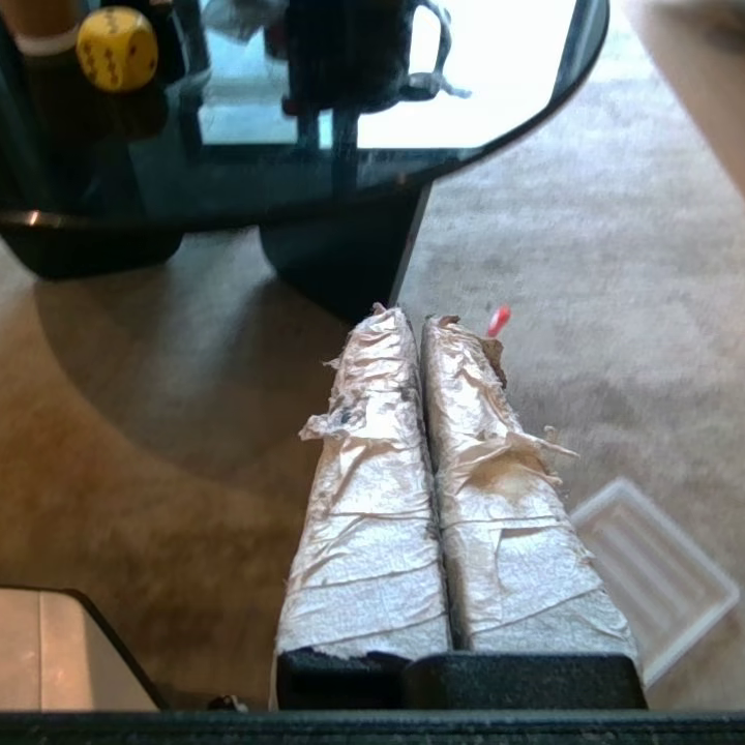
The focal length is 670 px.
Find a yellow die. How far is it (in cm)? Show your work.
Location: (119, 42)
Edge pixels: (77, 49), (157, 49)
Size in the image = 157 - 77 = 80 px
True size ≈ 6.6 cm
Distance from the camera = focal length · true size / size in the image = 670 · 6.6 / 80 = 55.3 cm
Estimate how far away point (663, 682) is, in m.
0.693
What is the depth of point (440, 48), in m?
0.645
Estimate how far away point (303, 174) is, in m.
0.522
